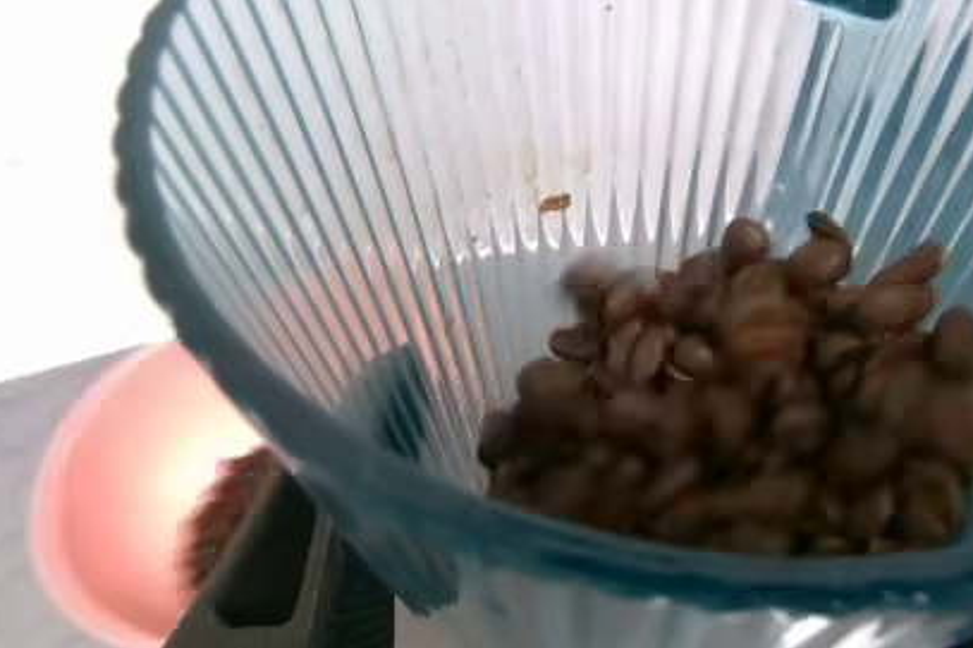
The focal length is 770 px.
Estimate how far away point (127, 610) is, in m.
0.290
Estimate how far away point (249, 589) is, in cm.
8.2
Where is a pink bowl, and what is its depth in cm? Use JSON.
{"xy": [108, 491], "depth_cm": 32.4}
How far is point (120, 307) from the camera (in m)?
0.408
